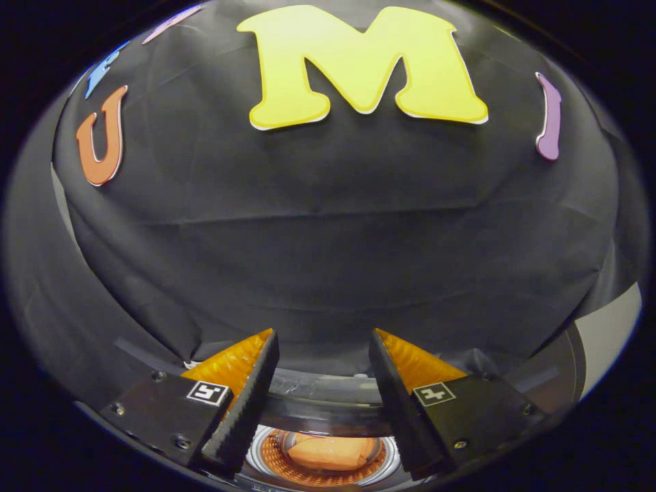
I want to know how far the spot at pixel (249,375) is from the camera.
Approximately 9 centimetres.
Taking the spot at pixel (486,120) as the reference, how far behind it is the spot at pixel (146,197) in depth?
12 centimetres.
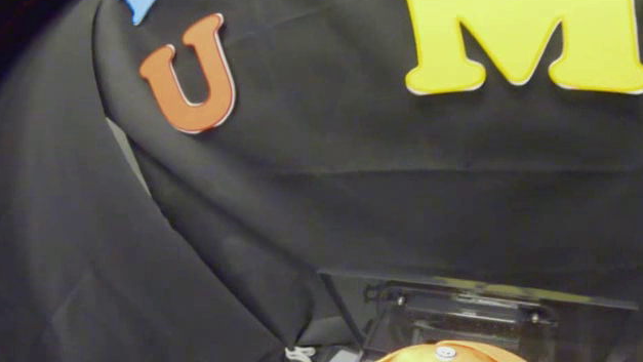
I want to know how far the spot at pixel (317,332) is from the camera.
Approximately 120 centimetres.
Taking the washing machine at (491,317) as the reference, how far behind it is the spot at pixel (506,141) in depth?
19 centimetres.
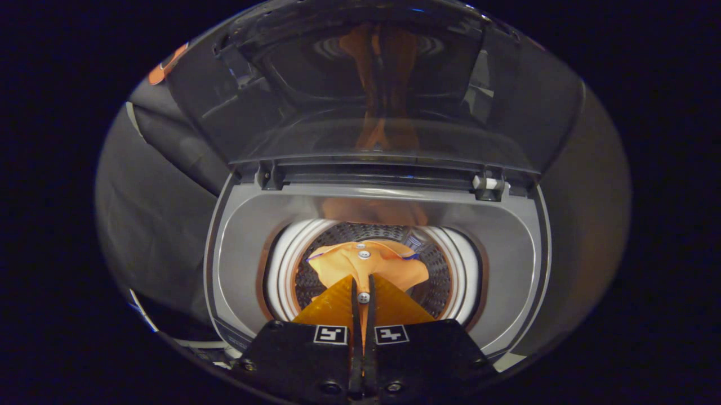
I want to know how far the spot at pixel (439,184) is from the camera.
Approximately 16 centimetres.
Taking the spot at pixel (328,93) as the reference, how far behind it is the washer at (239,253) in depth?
7 centimetres.
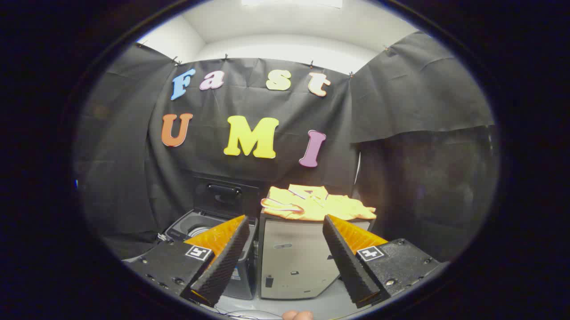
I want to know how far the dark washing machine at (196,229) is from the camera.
Approximately 55 centimetres.
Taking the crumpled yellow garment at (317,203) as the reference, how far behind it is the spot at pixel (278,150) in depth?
48 centimetres.
